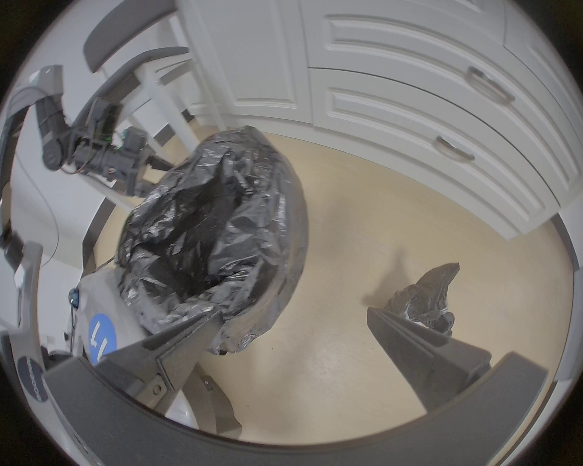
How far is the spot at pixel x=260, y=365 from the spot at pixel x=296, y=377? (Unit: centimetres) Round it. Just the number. 8
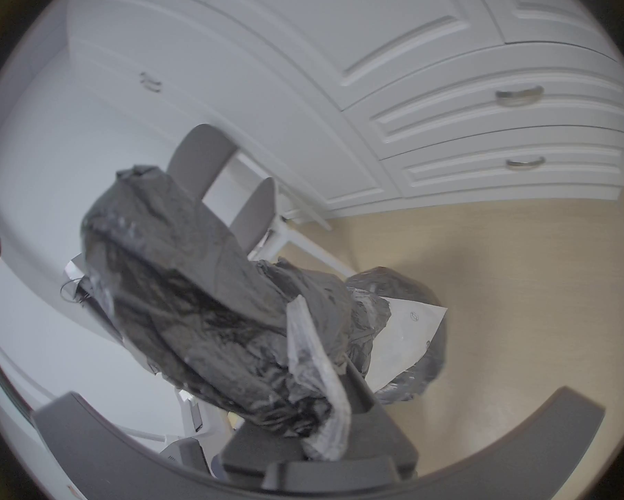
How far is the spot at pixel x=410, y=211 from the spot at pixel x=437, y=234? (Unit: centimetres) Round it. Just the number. 15
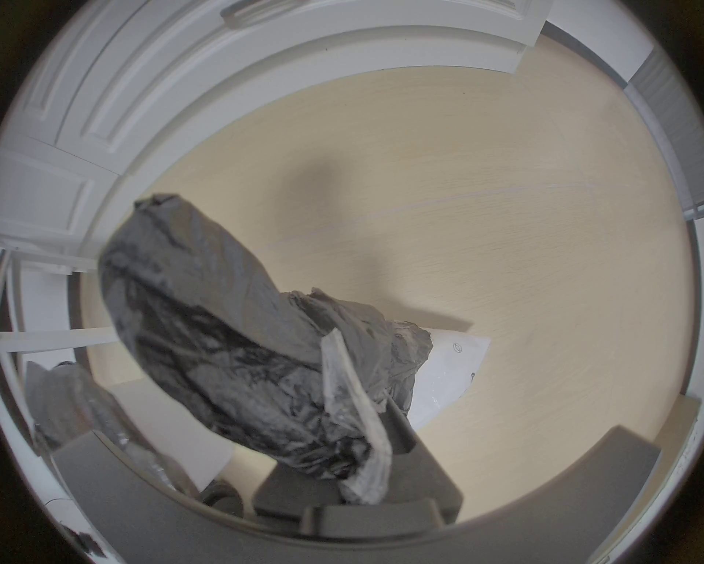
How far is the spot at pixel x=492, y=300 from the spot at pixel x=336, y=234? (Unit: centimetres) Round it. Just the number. 19
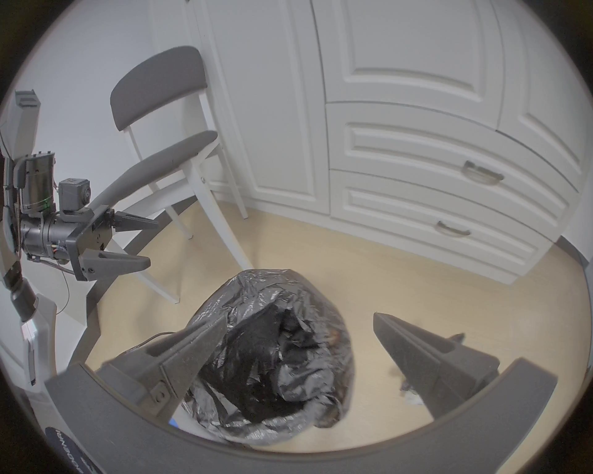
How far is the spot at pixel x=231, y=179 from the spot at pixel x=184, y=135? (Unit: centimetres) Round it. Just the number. 42
